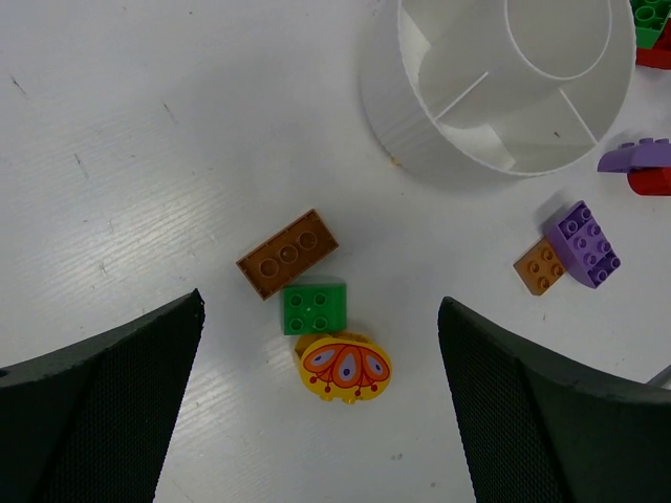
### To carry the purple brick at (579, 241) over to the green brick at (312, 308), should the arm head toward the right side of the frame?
No

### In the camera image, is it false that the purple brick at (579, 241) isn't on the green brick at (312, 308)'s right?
Yes

